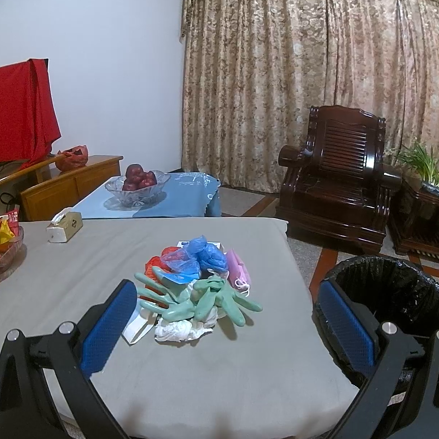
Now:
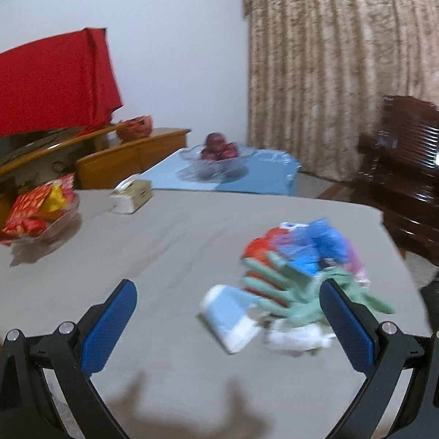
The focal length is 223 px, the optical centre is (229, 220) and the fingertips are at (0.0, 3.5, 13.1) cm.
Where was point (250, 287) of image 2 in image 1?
[141, 294]
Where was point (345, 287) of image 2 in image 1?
[217, 291]
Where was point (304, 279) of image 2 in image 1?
[177, 286]
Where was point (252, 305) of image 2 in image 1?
[142, 308]
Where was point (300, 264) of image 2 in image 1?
[184, 274]
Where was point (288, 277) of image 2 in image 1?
[164, 285]
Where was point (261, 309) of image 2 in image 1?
[148, 310]
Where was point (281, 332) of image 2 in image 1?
[162, 327]
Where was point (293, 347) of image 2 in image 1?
[171, 338]
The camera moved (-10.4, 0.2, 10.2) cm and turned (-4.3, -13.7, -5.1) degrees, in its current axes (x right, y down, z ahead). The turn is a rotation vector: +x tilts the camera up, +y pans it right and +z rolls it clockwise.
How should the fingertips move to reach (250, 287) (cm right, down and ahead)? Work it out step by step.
Same point in image 1: (141, 294)
Lens distortion: too large to triangulate
Depth by eye ~ 29.5 cm
Right of the camera ~ 2.9 cm
Down from the camera ~ 9.1 cm
From the fingertips = (right, down, depth) - fingertips = (2.9, 9.1, 29.5) - (0.0, 3.5, 13.1) = (2.9, 5.6, 16.4) cm
Would the fingertips close on that exact spot? no
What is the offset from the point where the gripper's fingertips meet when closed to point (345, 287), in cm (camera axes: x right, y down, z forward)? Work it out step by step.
Same point in image 1: (217, 291)
Lens distortion: too large to triangulate
Depth by eye ~ 26.9 cm
Right of the camera ~ 16.0 cm
Down from the camera ~ 9.2 cm
From the fingertips = (right, down, depth) - fingertips = (16.0, 9.2, 26.9) - (0.0, 3.5, 13.1) = (16.0, 5.7, 13.8) cm
Would the fingertips close on that exact spot? no
